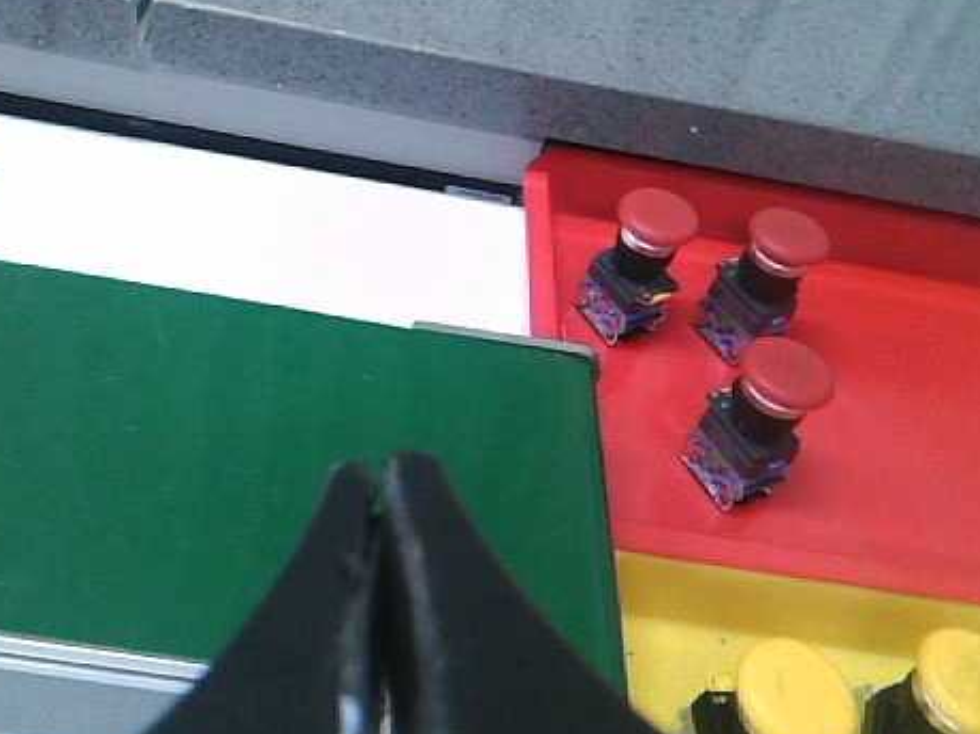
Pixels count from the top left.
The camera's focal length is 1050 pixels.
Measured from the gripper's fingertips, which is farther: the red button @ x=658, y=216 or the yellow button @ x=795, y=696? red button
Which way, up or down in the image, would the yellow tray @ x=690, y=615 have to slide to end up at the red button @ x=658, y=216? up
Which direction should the gripper move sideways to give the yellow tray @ x=690, y=615 a wide berth? left
